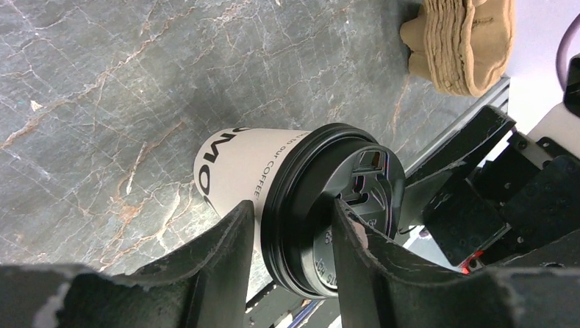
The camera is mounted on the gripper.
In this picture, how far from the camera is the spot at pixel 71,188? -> 0.180 meters from the camera.
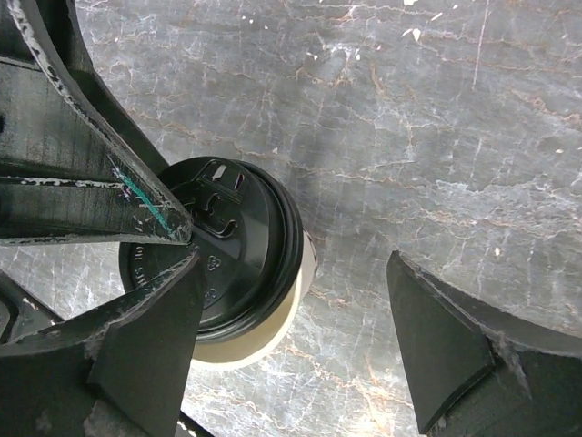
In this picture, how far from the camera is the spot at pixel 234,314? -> 0.169 meters from the camera.
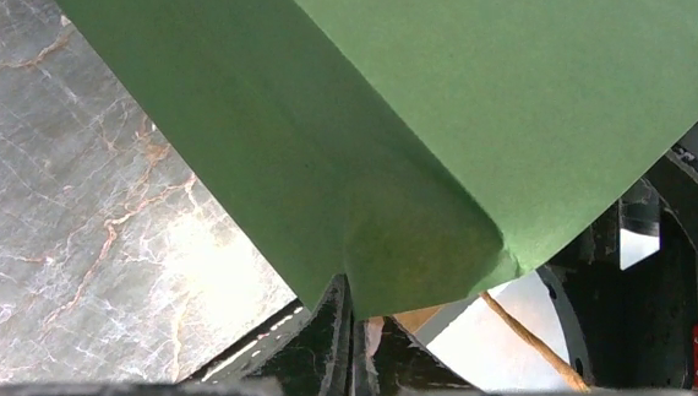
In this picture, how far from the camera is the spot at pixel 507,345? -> 0.552 meters from the camera.
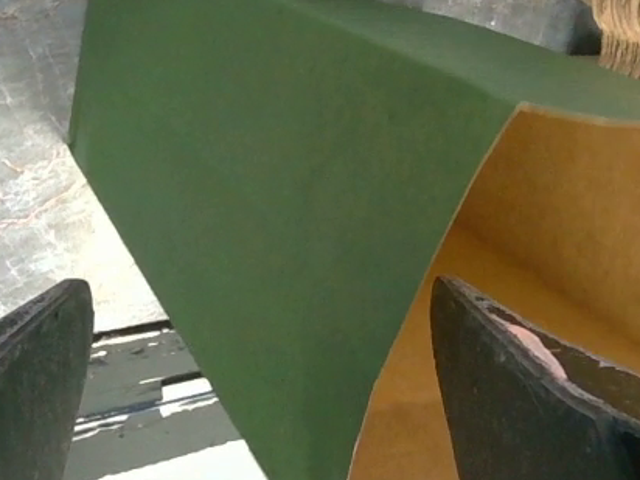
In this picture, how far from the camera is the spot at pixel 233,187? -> 0.188 meters from the camera.
